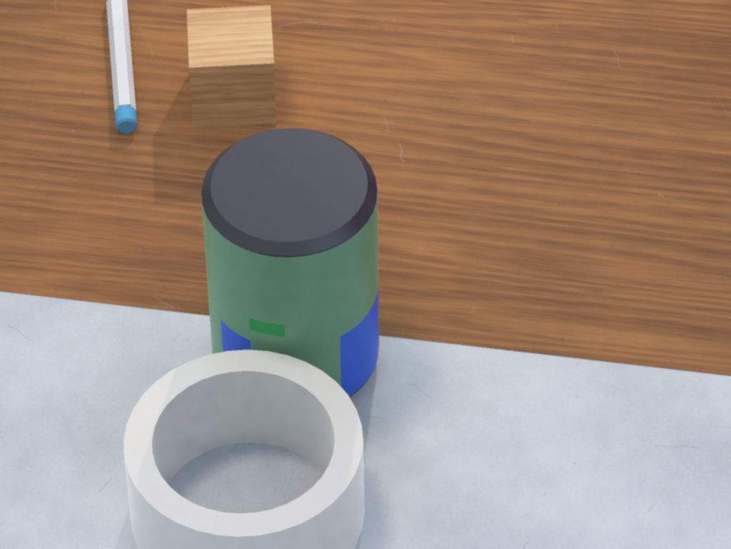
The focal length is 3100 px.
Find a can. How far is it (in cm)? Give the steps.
Position in the image: (294, 251)
Endpoints: (289, 128), (291, 356)
Apparent size = sqrt((291 - 289)^2 + (356 - 128)^2) = 228 px
True size: about 9.7 cm
Depth = focal length * true size / apparent size = 3100 * 9.7 / 228 = 131.9 cm
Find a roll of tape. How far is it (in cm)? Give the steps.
Position in the image: (243, 414)
Endpoints: (124, 449), (363, 449)
Apparent size = 363 - 124 = 239 px
True size: about 9.9 cm
Depth = focal length * true size / apparent size = 3100 * 9.9 / 239 = 128.4 cm
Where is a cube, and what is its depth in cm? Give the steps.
Position in the image: (231, 66)
Endpoints: (228, 7), (234, 125)
Apparent size = sqrt((234 - 228)^2 + (125 - 7)^2) = 118 px
True size: about 5.6 cm
Depth = focal length * true size / apparent size = 3100 * 5.6 / 118 = 147.1 cm
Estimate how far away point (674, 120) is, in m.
1.479
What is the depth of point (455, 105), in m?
1.487
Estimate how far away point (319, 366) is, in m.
1.334
